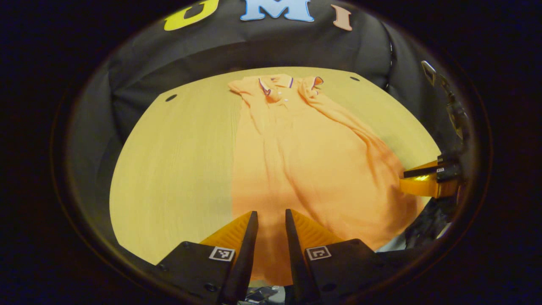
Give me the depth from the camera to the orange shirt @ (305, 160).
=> 20.3 centimeters
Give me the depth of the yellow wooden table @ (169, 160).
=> 21.5 centimeters
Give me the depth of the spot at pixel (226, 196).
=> 17.6 centimeters
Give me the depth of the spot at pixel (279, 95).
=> 31.3 centimeters
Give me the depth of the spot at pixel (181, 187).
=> 18.3 centimeters
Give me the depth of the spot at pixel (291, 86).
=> 36.2 centimeters
